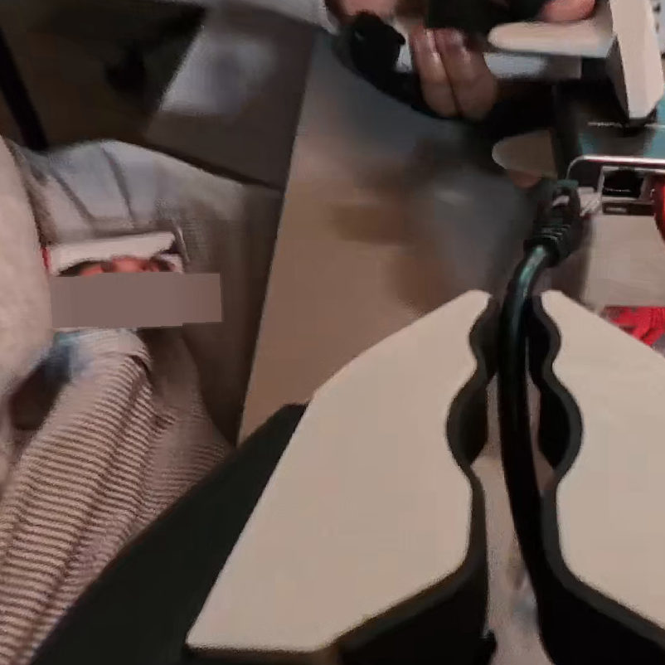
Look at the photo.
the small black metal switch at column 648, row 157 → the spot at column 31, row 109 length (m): 1.042
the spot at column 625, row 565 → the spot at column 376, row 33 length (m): 0.267
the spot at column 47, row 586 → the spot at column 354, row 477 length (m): 0.224
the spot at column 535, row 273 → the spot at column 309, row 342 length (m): 0.127
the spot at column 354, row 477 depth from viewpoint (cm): 8.6
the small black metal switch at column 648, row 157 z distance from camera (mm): 193
